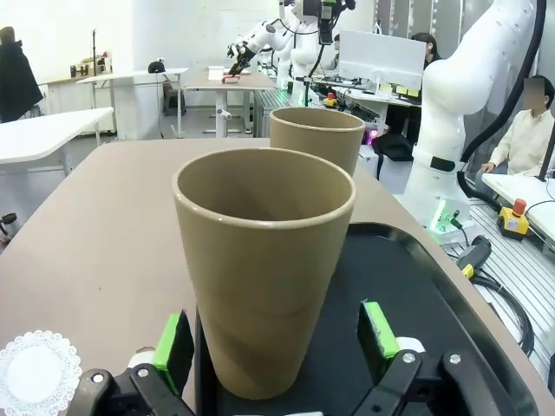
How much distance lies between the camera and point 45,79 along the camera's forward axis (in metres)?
3.166

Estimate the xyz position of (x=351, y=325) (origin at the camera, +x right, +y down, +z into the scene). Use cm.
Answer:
(6.9, 10.4, 26.7)

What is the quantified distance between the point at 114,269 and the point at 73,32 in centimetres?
439.0

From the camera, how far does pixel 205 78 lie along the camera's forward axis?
6.787 ft

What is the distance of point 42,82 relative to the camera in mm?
3157

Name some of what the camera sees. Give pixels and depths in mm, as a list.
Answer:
- coaster (36, 370): 181 mm

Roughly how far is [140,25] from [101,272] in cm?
380.6

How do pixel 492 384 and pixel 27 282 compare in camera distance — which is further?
pixel 27 282

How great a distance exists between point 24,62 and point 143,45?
59.12 inches

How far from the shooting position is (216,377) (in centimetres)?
21.1

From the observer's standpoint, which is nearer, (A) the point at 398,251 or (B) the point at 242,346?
(B) the point at 242,346

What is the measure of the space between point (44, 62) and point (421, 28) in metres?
5.175

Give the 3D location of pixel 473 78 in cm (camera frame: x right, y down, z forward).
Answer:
(37.0, -24.8, 47.2)

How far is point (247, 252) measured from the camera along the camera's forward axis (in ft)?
0.381

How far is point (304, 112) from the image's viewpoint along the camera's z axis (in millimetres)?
308

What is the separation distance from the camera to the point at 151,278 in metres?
0.302

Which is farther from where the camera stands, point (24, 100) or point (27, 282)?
point (24, 100)

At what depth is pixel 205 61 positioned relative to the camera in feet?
14.867
